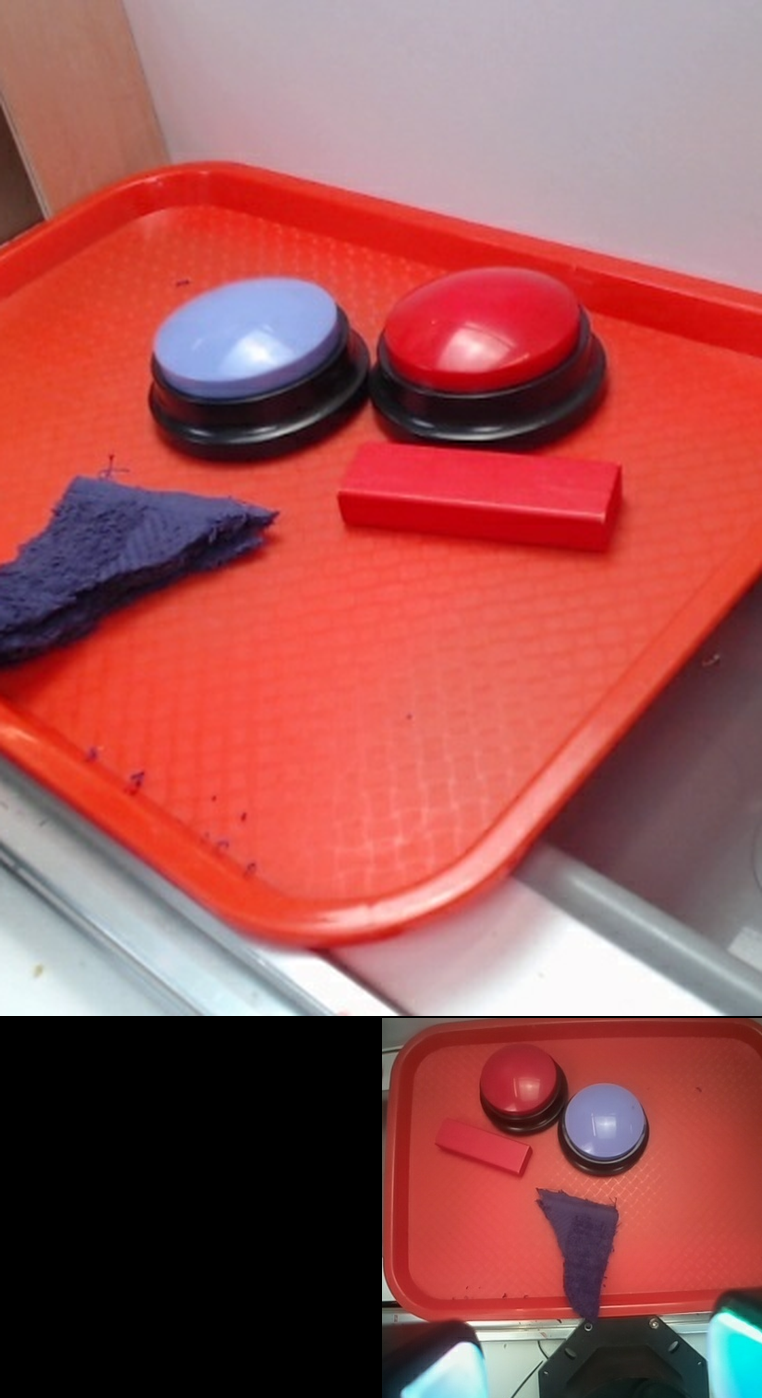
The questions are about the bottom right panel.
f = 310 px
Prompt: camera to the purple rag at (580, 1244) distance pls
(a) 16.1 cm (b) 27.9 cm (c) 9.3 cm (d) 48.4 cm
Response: (b) 27.9 cm

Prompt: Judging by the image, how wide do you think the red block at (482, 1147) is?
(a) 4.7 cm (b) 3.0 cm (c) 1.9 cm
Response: (b) 3.0 cm

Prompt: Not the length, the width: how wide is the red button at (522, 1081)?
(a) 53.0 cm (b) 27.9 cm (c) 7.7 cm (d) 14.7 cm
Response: (c) 7.7 cm

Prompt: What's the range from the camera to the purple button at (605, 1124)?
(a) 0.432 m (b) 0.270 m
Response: (b) 0.270 m

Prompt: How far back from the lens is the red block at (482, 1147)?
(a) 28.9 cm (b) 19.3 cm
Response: (a) 28.9 cm

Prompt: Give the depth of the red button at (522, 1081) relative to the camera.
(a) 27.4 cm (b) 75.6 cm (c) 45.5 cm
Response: (a) 27.4 cm

